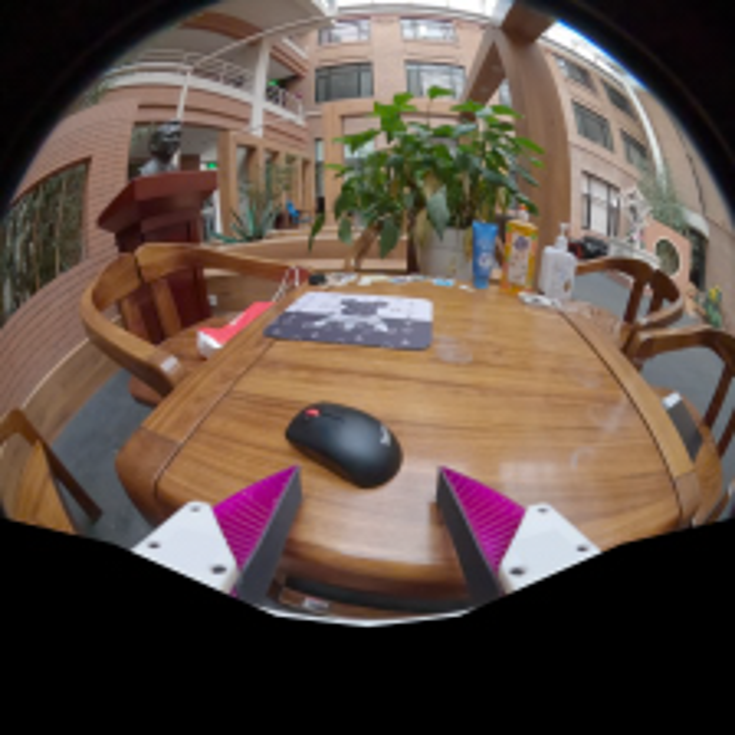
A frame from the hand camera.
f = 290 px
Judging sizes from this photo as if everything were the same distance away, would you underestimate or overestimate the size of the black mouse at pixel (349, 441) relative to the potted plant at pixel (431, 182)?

Overestimate

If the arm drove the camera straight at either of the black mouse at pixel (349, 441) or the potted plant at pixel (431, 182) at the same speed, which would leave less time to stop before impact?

The black mouse

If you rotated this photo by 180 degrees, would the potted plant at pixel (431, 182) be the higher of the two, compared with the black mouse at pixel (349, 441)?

No

